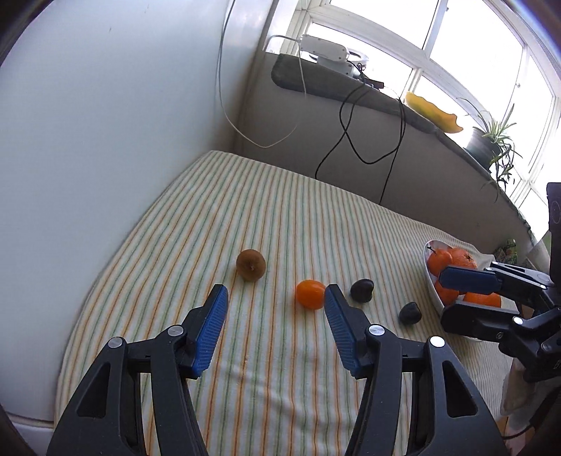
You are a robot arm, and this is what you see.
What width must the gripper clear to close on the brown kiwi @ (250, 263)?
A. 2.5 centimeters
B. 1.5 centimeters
A
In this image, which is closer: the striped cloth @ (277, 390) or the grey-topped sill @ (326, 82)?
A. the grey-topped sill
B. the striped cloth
B
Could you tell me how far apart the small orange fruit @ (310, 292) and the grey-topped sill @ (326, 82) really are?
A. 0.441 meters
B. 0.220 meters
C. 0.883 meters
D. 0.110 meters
A
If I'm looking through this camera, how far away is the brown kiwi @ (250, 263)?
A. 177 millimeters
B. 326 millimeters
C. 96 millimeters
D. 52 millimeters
A
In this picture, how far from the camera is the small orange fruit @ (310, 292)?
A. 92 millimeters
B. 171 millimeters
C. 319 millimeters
B
